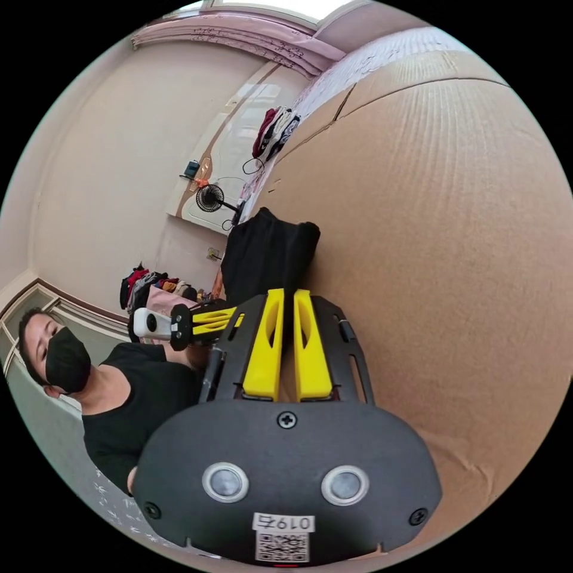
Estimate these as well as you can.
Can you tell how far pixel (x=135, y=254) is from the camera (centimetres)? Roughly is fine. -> 278 centimeters.
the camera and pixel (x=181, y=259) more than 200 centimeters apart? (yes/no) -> Yes.
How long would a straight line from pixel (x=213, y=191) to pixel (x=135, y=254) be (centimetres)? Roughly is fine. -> 248 centimeters.
